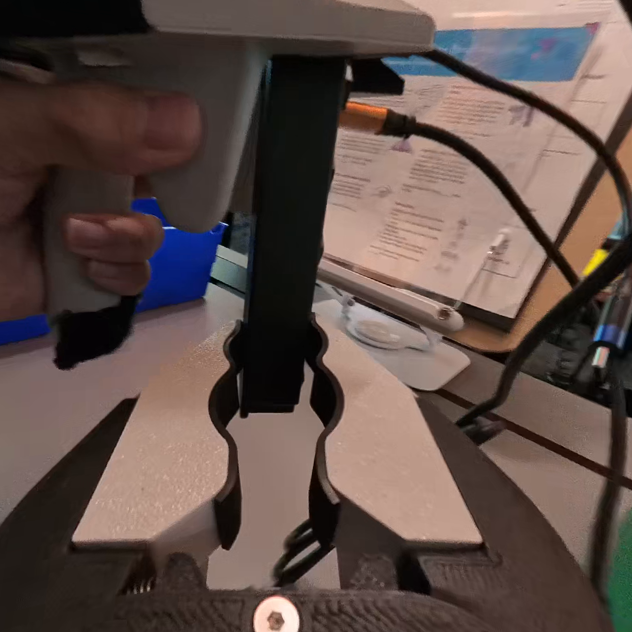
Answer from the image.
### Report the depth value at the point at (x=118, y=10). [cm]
8.5

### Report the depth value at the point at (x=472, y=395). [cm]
45.8

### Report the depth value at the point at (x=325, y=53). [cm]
9.7

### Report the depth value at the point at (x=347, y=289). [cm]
42.1

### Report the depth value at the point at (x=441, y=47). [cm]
45.5

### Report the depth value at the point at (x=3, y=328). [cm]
31.2

